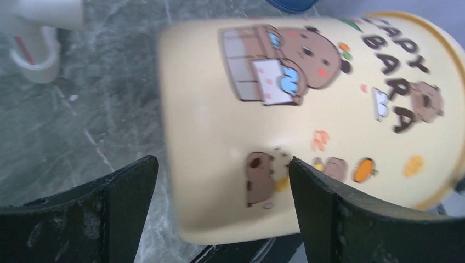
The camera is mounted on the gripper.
Measure how far the bucket @ column 333, row 91 is from the gripper's fingertips. [centimetres] Answer in a sentence.
Answer: From the fingertips, the distance to the bucket @ column 333, row 91 comes to 8.7 cm.
